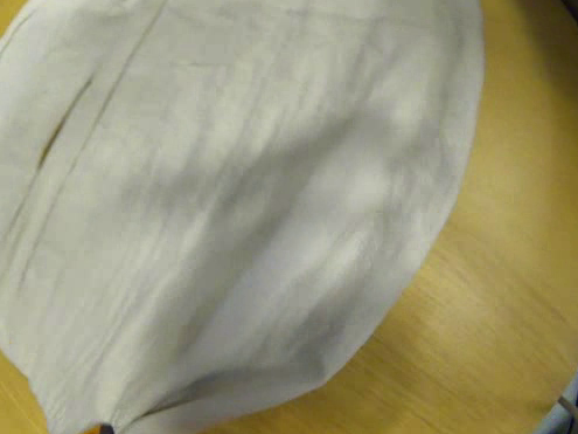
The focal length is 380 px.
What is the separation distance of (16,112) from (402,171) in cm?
28.7

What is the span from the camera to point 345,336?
0.467 ft

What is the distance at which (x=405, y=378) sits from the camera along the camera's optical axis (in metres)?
0.136

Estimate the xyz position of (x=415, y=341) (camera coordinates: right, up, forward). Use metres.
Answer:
(0.056, -0.052, 0.141)

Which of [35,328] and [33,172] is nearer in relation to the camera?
[35,328]

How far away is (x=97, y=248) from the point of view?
179mm

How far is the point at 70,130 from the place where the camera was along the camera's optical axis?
8.28 inches

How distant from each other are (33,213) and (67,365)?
0.380ft

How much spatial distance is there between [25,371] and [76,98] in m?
0.215

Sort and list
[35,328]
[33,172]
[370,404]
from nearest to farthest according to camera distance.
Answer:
[370,404]
[35,328]
[33,172]

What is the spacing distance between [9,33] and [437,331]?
1.554 ft

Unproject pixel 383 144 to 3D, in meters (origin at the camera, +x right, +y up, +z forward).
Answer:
(0.044, 0.036, 0.160)

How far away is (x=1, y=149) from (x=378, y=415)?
1.063 feet

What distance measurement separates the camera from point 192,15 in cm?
21.4

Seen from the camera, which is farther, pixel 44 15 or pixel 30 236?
pixel 44 15

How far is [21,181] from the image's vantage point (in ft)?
0.709

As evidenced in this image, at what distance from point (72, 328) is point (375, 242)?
16.0 centimetres

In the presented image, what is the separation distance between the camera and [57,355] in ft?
0.532

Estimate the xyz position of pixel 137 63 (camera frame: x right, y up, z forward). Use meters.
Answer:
(-0.086, 0.116, 0.212)

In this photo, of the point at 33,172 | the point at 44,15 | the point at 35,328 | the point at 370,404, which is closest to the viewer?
the point at 370,404

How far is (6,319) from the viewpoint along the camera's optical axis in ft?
0.591

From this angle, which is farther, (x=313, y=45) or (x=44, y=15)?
(x=44, y=15)

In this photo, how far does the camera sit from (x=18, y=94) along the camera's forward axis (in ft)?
0.812
